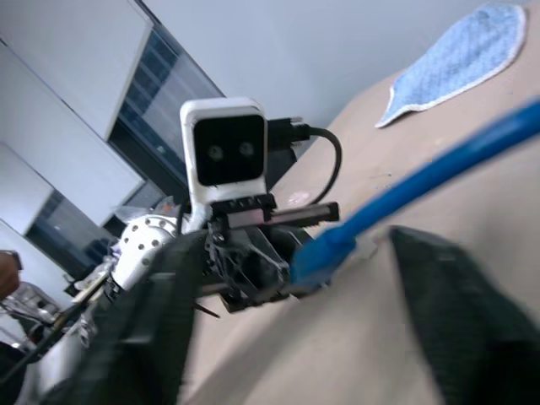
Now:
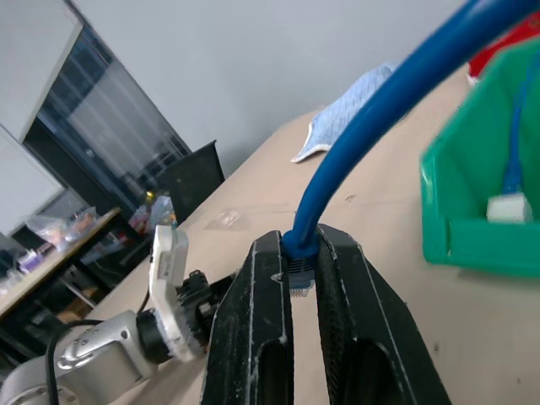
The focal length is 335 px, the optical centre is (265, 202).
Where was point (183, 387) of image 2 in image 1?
[293, 345]
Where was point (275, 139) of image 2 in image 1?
[351, 110]
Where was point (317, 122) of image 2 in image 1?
[401, 84]
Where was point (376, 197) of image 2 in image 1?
hidden
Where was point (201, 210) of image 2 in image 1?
[280, 186]
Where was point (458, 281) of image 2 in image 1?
out of view
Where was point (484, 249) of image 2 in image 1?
out of view
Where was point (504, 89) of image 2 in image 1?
out of view
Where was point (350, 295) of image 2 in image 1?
on the gripper
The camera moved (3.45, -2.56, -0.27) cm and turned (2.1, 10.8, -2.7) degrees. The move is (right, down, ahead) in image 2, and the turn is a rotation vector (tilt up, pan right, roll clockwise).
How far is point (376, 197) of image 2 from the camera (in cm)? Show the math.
In image 1: hidden, so can't triangulate
Estimated depth ≈ 32.5 cm
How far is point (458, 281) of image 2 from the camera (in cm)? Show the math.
In image 1: out of view, so can't triangulate
Estimated depth ≈ 19.7 cm
